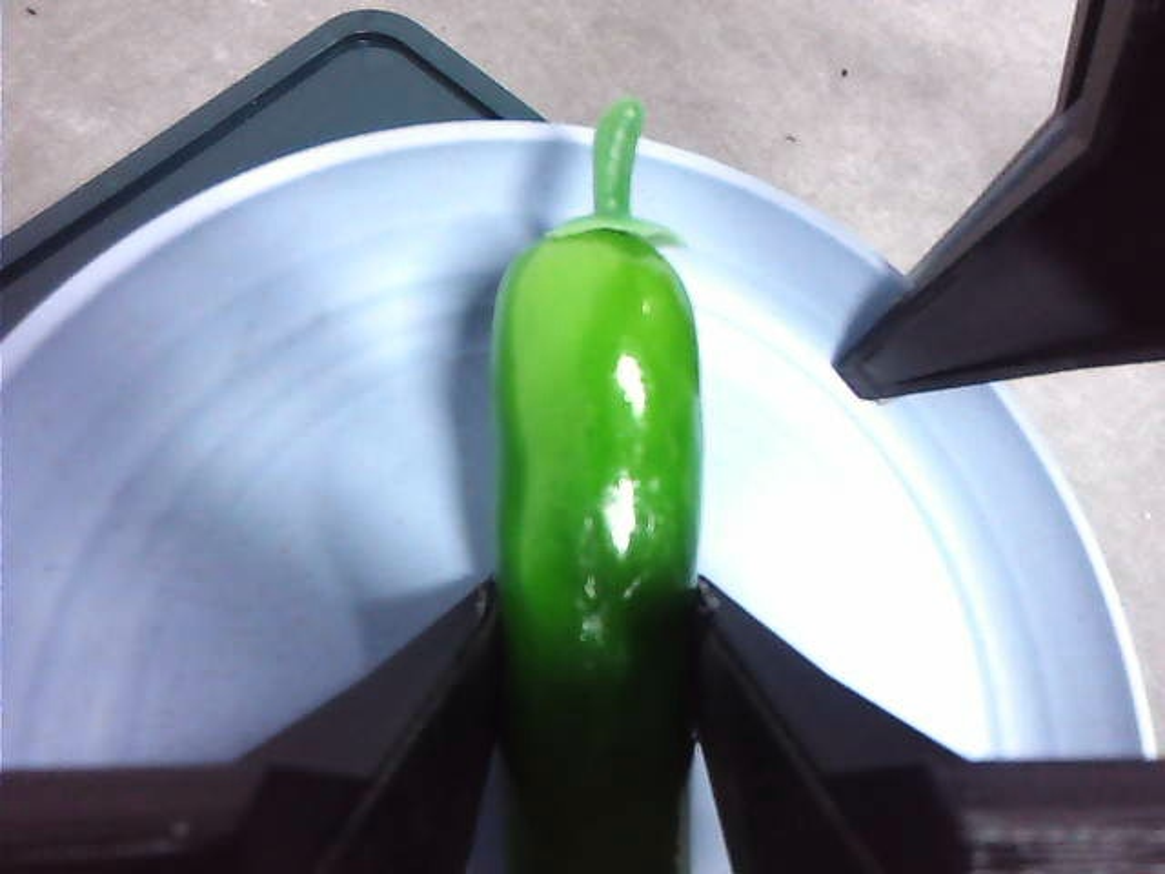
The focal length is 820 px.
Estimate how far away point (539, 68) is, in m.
0.352
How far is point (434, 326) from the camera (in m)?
0.159
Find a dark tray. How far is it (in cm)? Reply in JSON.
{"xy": [370, 71], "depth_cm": 32.7}
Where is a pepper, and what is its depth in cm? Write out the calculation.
Location: (596, 363)
Endpoints: (499, 489), (699, 484)
Span in pixels = sqrt((699 - 499)**2 + (489 - 484)**2) = 200 px
Real span ~ 2.9 cm
Depth = focal length * real span / span in pixels = 820 * 2.9 / 200 = 11.9 cm
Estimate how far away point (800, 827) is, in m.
0.083
